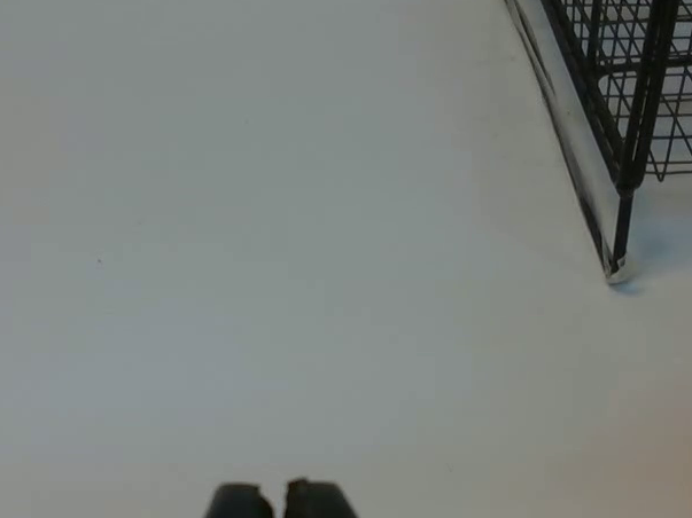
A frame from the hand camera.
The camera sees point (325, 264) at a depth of 40.1 cm.
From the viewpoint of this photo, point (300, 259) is 40.4 cm away.
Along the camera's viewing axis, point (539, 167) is 44.5 cm out.
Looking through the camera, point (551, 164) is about 44.7 cm away.
